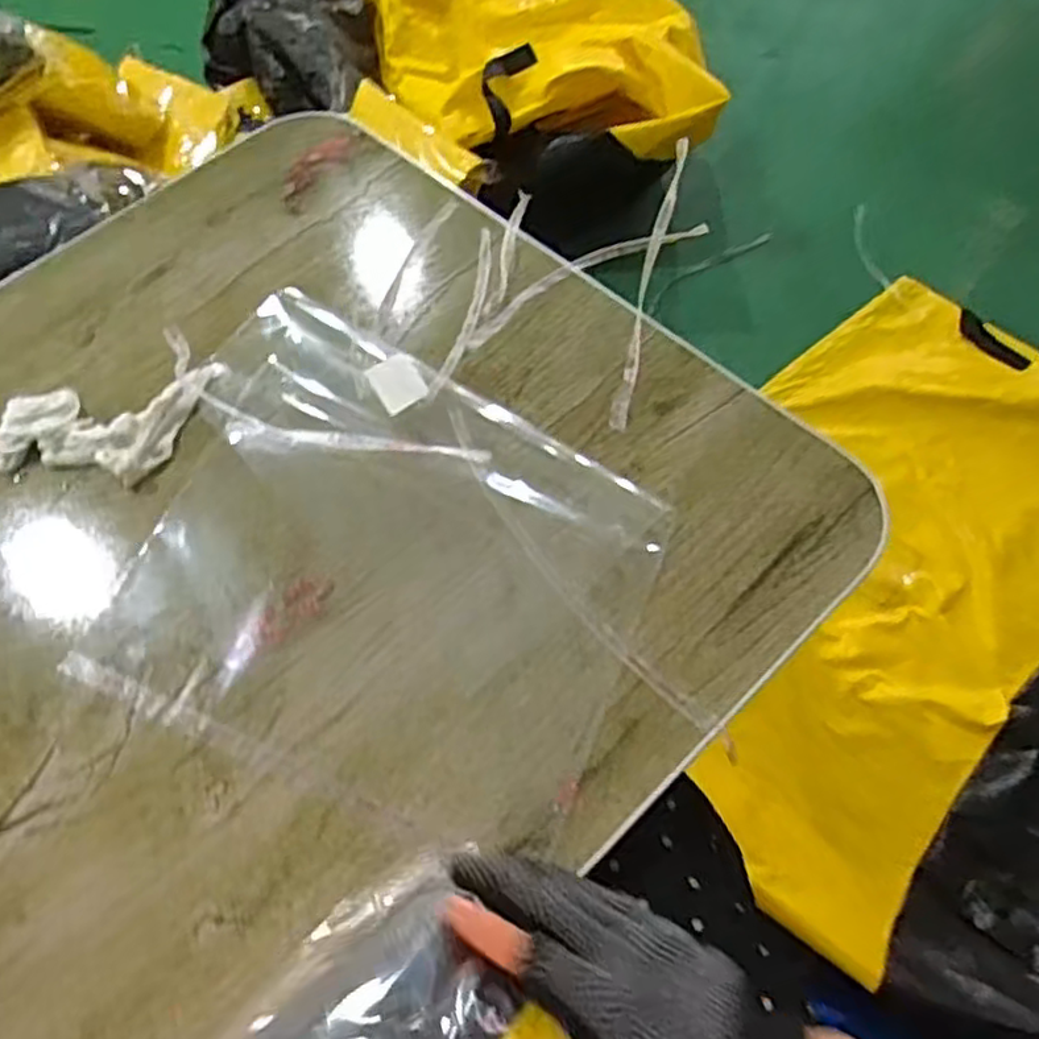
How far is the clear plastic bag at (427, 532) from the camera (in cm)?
50.6
